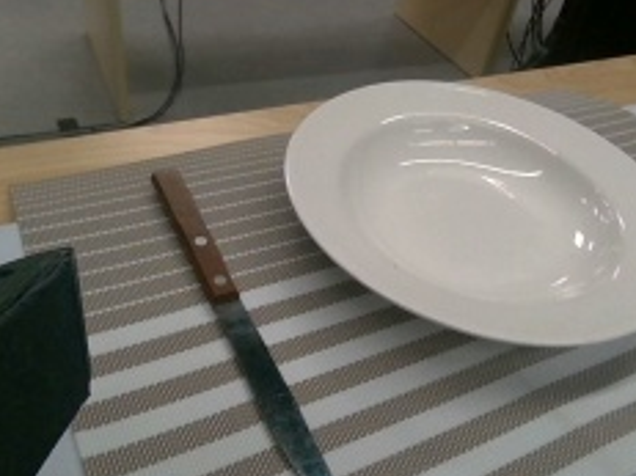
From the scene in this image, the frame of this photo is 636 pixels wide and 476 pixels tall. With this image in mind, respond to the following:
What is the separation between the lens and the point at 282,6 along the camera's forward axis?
2280 mm

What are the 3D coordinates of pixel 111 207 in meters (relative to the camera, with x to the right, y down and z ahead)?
(-0.112, -0.016, 0.324)

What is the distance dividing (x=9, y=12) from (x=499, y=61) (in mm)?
1579

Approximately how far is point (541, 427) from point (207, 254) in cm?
17.1

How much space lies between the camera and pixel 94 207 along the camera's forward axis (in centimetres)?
32.3

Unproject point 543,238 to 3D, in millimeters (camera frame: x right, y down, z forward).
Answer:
(127, 0, 336)

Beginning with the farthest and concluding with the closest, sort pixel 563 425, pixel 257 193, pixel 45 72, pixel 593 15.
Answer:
1. pixel 45 72
2. pixel 593 15
3. pixel 257 193
4. pixel 563 425

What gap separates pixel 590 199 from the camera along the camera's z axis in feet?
1.128

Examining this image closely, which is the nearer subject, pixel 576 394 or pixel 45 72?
pixel 576 394

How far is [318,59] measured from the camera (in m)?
2.005

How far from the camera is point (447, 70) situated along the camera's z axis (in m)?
2.054

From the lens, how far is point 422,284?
0.270m

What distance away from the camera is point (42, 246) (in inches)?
11.62

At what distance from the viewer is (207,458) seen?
0.224 meters

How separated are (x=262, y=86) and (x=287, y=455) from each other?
170.6 centimetres

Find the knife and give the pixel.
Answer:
[249, 353]

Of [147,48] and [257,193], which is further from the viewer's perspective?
[147,48]

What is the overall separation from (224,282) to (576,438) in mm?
170
